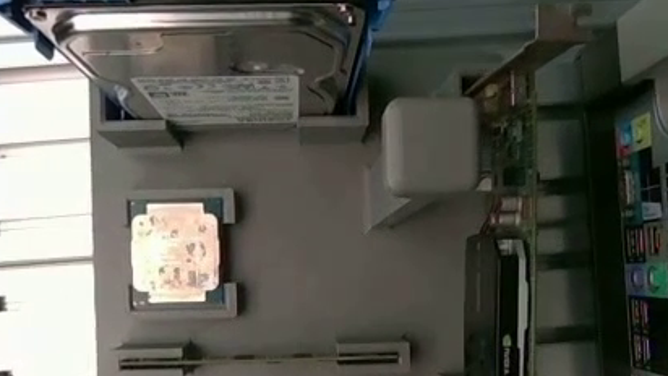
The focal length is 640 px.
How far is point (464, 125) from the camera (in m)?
0.194
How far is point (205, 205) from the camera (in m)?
0.319
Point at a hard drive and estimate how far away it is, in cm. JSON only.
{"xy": [195, 36], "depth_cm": 19.5}
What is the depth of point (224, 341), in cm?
33.3
